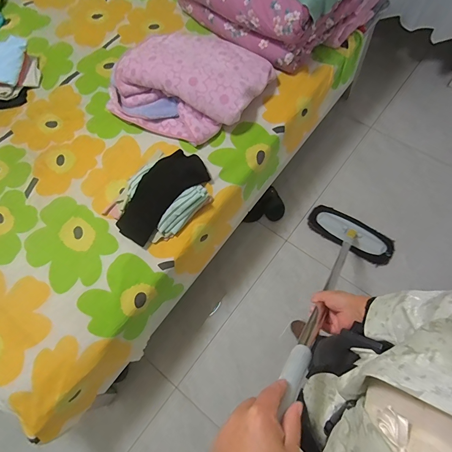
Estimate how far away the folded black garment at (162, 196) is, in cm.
104.1
